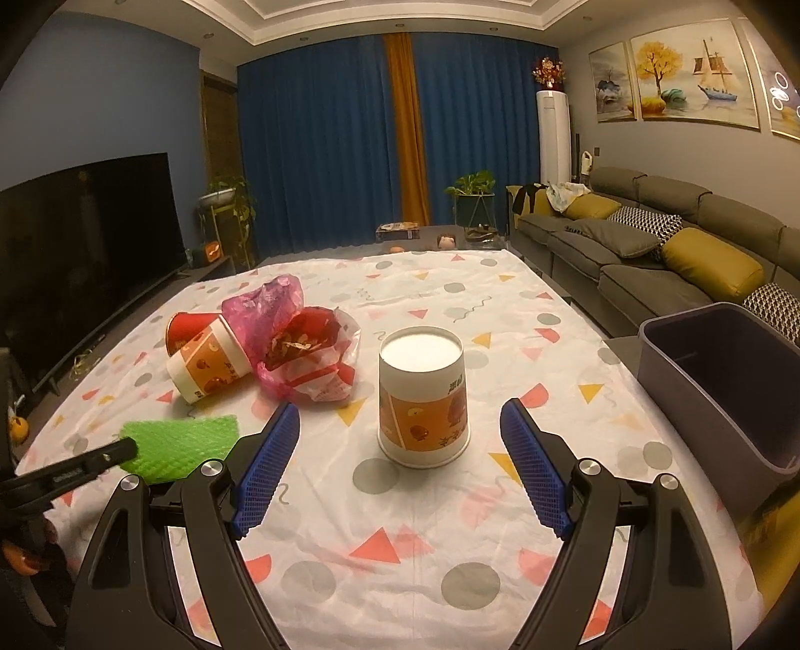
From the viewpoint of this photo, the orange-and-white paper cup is 18cm away.
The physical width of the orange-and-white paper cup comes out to 6cm.
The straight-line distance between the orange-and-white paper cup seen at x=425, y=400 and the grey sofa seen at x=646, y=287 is 140cm.
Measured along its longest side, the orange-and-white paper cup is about 10cm.
